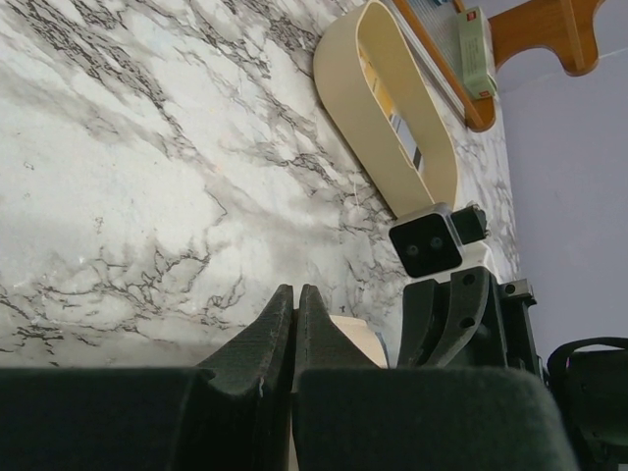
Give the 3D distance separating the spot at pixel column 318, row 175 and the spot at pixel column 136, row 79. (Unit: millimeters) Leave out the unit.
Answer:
139
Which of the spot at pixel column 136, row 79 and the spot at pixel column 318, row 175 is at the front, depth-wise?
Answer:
spot at pixel column 136, row 79
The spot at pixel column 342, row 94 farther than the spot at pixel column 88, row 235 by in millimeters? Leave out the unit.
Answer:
133
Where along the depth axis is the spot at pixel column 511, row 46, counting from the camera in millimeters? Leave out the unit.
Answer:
617
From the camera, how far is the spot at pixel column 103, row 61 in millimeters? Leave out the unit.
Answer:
185
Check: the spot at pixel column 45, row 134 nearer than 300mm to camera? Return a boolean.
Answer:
true
